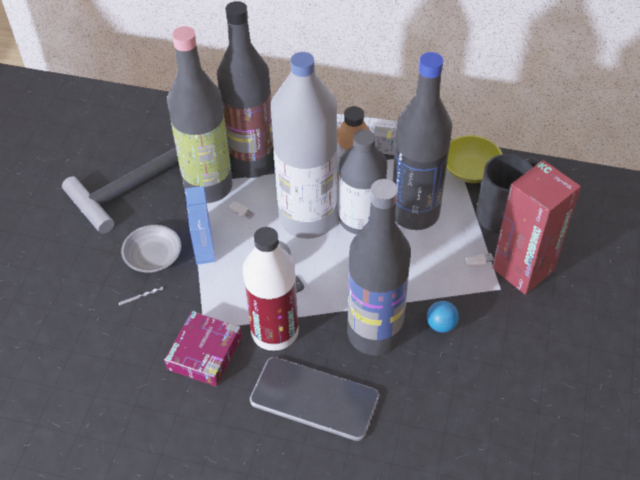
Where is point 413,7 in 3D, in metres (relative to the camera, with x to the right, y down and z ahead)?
(0.169, -0.421, 1.682)

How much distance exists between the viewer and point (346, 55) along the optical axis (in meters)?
1.81

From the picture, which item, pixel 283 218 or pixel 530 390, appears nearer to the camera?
pixel 530 390

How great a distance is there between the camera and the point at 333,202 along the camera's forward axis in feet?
4.45

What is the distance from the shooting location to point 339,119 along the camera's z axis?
1.49m

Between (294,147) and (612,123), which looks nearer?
(294,147)

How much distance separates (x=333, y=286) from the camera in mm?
1334

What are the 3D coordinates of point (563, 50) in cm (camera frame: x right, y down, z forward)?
(43.9, -34.1, 167.4)

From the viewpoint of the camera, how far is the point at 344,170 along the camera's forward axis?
4.273 feet

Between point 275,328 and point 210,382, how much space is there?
0.11 metres

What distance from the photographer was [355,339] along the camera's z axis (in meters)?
1.25

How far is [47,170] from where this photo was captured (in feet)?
4.85

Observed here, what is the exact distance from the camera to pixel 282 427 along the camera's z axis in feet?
3.94

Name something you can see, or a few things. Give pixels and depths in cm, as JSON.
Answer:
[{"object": "box", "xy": [534, 226], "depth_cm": 121.5}, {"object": "mug", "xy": [496, 196], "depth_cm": 133.1}]

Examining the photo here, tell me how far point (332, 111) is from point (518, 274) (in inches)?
13.85

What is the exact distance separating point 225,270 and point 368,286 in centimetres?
29.1

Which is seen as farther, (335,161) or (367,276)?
(335,161)

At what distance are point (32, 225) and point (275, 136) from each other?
0.42 m
